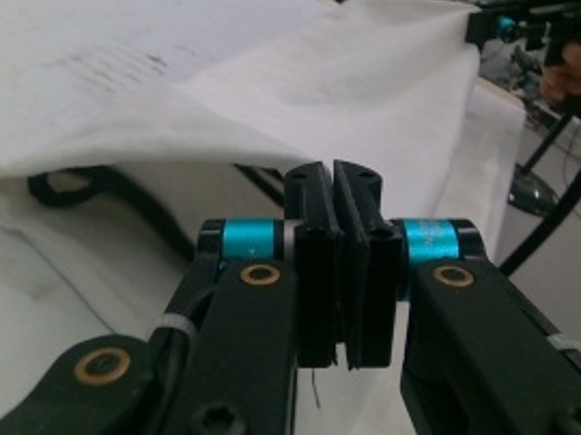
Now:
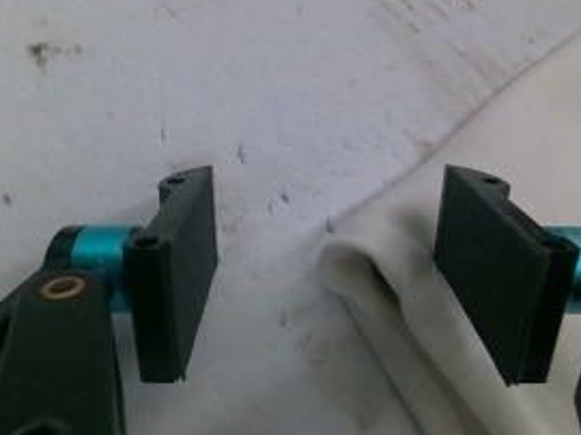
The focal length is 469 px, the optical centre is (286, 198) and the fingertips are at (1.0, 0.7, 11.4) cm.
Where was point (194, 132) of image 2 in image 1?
out of view
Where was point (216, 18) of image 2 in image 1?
out of view
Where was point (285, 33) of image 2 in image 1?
out of view
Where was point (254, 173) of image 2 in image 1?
out of view
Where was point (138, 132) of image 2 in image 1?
out of view
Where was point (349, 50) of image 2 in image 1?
[53, 107]
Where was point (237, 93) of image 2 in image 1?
out of view
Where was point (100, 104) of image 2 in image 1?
out of view
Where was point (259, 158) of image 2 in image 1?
out of view
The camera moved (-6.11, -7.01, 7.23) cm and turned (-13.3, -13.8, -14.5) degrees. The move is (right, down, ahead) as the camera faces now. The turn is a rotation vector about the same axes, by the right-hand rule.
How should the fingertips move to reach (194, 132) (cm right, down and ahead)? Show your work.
Match in image 1: out of view, so can't triangulate
Estimated depth: about 12.4 cm
Right of the camera = (x - centre x) * depth / focal length = (194 - 286) * 12.4 / 469 = -2.4 cm
Down from the camera = (y - centre y) * depth / focal length = (132 - 198) * 12.4 / 469 = -1.7 cm
From the fingertips = (right, down, depth) - fingertips = (-2.4, -1.7, 12.4) - (1.0, 0.7, 11.4) = (-3.4, -2.4, 1.0) cm
Between the fingers? no
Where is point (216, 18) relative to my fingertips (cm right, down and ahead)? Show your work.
Match in image 1: out of view, so can't triangulate
Estimated depth: about 14.9 cm
Right of the camera = (x - centre x) * depth / focal length = (216 - 286) * 14.9 / 469 = -2.2 cm
Down from the camera = (y - centre y) * depth / focal length = (18 - 198) * 14.9 / 469 = -5.7 cm
From the fingertips = (right, down, depth) - fingertips = (-2.2, -5.7, 14.9) - (1.0, 0.7, 11.4) = (-3.2, -6.4, 3.5) cm
Between the fingers? no
